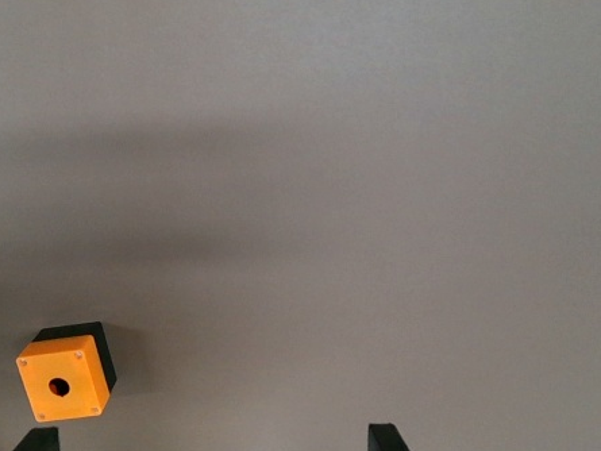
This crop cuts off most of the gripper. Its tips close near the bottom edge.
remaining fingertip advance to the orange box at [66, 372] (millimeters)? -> Around 351 mm.
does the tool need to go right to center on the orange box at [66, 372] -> No.
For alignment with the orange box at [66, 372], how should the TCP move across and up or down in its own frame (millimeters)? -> Left: 169 mm and down: 112 mm.
